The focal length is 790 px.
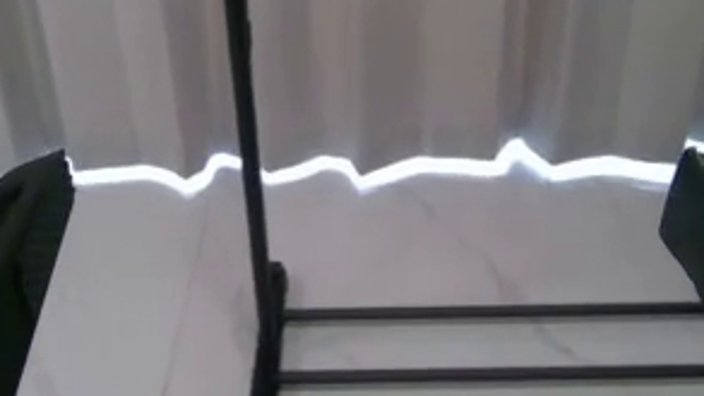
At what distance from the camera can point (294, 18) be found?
146.0cm

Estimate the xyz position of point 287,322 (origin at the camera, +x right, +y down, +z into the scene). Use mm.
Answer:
(-103, 199, 1228)

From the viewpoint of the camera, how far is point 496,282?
1.327 metres

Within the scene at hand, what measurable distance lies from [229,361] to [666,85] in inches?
39.05

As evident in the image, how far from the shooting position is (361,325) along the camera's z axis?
122.3cm

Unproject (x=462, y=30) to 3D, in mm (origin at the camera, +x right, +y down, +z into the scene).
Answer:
(207, -314, 1482)

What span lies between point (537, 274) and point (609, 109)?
43.1cm

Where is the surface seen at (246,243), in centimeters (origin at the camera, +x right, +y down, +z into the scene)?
(-19.2, 8.5, 140.8)

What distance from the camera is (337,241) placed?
1421 millimetres

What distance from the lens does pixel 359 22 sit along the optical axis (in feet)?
4.773

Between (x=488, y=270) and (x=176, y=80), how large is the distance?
677mm

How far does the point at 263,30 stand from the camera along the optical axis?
146.3cm

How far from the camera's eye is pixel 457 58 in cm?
151.3

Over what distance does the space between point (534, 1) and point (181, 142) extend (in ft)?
2.384

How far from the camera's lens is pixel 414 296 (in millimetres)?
1295

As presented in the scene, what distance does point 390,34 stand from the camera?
1479 millimetres

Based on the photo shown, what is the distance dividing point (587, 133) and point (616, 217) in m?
0.193

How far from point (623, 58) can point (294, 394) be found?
0.915m
